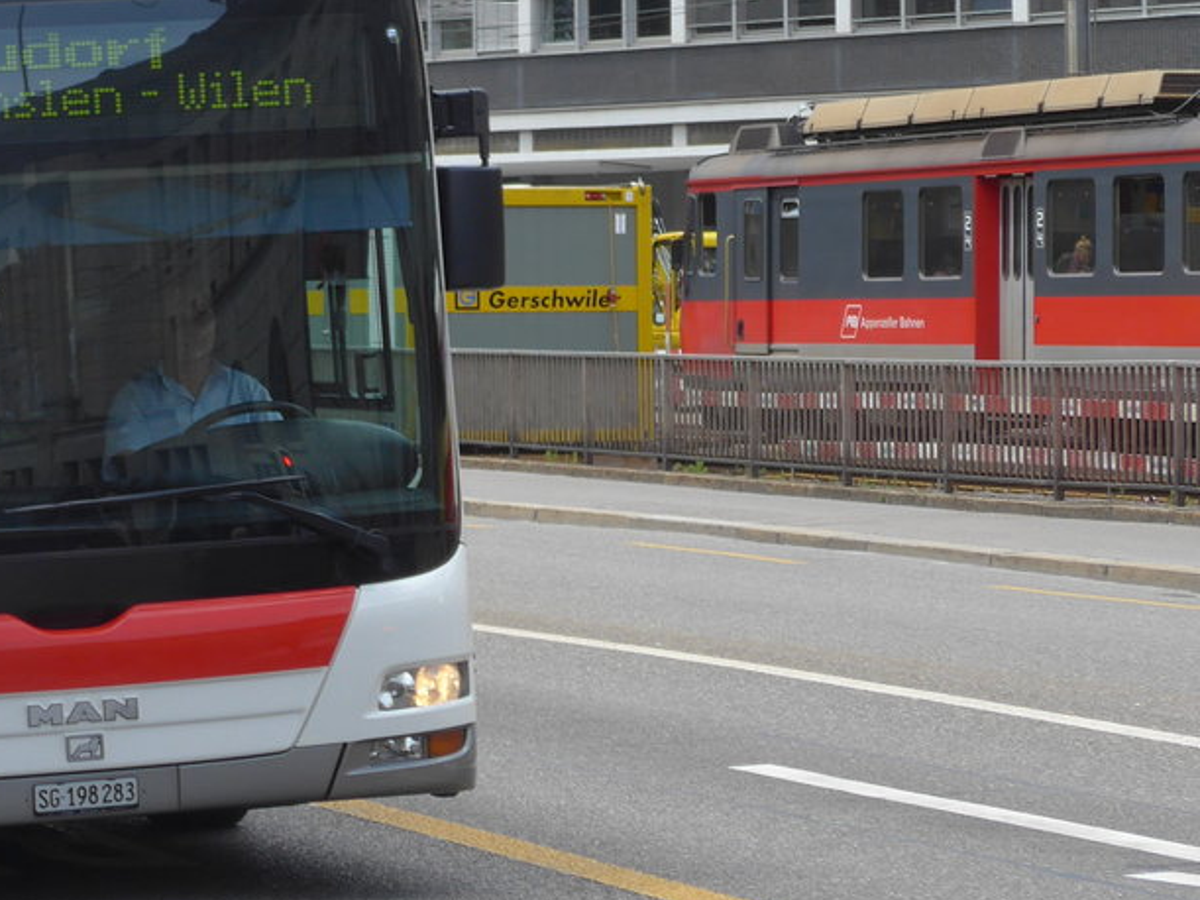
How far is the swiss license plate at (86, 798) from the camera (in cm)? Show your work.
Edges: (33, 801), (139, 792)
Real span ≈ 30.3 cm
Apparent span = √((139 - 33)² + (801 - 792)²) = 106 px
Focal length ≈ 6110 px
Distance = focal length × real span / apparent span = 6110 × 30.3 / 106 = 1746.5 cm
